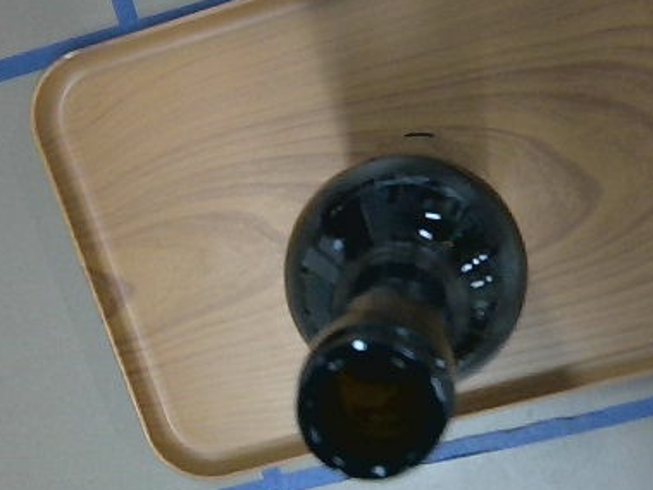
lens-to-point x=217, y=78 distance: 15.1 inches
lens-to-tray at x=562, y=97 distance: 14.3 inches
lens-to-point x=55, y=354 distance: 16.8 inches
lens-to-point x=548, y=223 distance: 14.8 inches
lens-to-point x=624, y=49 distance: 13.9 inches
